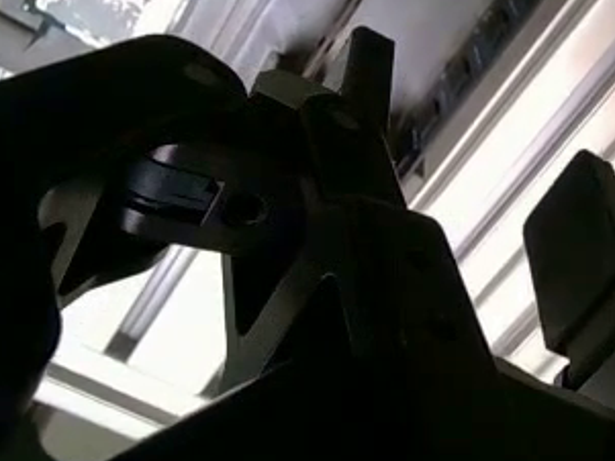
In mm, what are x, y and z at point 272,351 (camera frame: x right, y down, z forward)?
(-4, 14, 98)

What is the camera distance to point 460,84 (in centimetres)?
22.8

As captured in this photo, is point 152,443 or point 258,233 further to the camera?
point 258,233

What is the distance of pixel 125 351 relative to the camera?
319mm

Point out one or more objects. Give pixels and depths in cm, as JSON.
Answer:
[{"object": "ram stick", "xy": [491, 29], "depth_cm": 21.6}]

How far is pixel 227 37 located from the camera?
8.88 inches

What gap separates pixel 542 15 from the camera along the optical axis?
0.731 feet

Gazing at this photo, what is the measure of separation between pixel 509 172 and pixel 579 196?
11.2 cm

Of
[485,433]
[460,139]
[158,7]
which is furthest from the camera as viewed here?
[460,139]

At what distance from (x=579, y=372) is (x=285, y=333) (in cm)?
5.1

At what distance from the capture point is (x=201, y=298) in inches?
11.81

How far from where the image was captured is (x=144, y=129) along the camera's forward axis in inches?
3.85

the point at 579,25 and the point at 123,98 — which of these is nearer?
the point at 123,98

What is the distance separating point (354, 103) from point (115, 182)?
4.0 centimetres

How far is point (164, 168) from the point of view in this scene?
0.102 meters

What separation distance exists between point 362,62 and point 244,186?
1.57 inches

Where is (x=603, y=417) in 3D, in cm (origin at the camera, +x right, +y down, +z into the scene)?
(3.3, 2.1, 8.8)

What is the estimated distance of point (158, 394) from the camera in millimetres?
329
